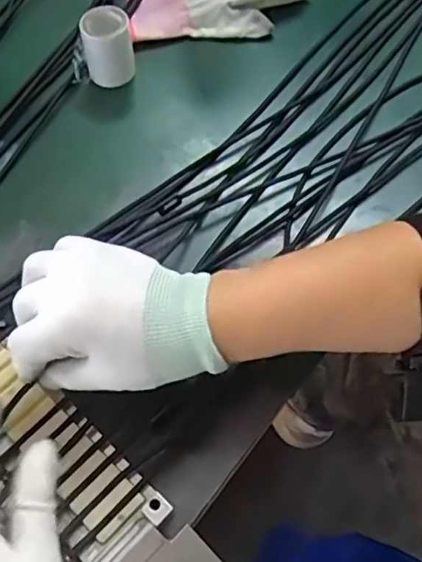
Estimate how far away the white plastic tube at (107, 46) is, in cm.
49.0
